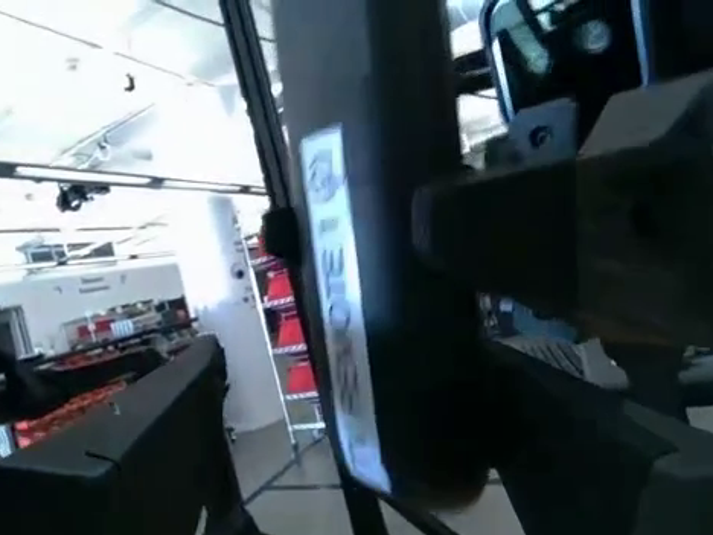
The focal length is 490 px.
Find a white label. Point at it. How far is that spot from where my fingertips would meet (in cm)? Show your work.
Where the fingertips would meet: pixel (351, 358), depth ~ 10.9 cm
White label: pixel (323, 154), depth ~ 10.0 cm
Ahead = object depth - fingertip depth = 10.0 - 10.9 = -0.9 cm
Right of the fingertips ~ -0.7 cm
Down from the fingertips ~ -4.3 cm
Straight-line distance = sqrt(ahead**2 + right**2 + down**2) = sqrt((-0.9)**2 + (-0.7)**2 + (-4.3)**2) = 4.4 cm
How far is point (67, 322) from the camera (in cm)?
438.9
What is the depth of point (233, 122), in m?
4.308
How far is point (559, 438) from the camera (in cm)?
7.4
